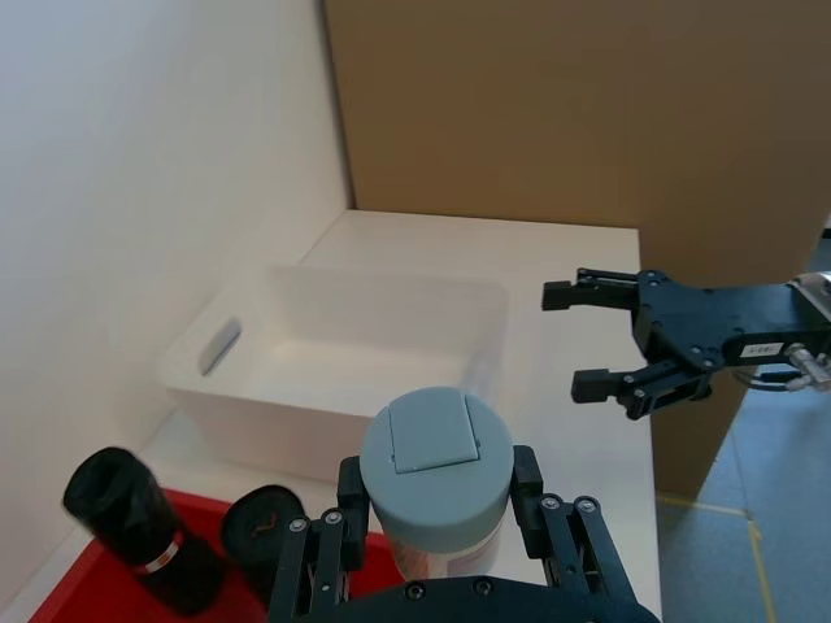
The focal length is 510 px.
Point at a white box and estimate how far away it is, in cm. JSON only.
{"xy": [283, 370], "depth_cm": 60.0}
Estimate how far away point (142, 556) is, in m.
0.324
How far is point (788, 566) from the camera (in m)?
0.987
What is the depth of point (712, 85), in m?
0.670
